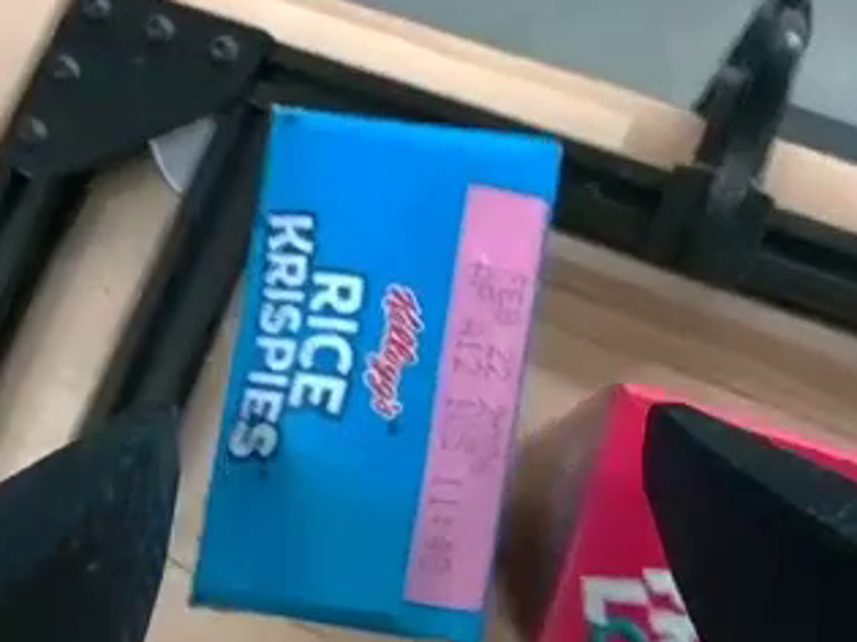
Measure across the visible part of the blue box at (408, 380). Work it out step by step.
Physical size ≈ 3.8 cm
Opposite edges: (234, 351), (518, 399)
Apparent size = √((518 − 234)² + (399 − 351)²) = 288 px
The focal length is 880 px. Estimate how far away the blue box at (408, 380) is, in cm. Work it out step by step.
Distance = focal length × physical size ÷ apparent size = 880 × 3.8 ÷ 288 = 11.6 cm
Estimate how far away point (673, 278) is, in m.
0.232
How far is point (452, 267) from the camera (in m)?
0.116
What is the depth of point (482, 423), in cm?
11.2
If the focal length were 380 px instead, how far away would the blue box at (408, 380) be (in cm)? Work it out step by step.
Distance = focal length × physical size ÷ apparent size = 380 × 3.8 ÷ 288 = 5.0 cm
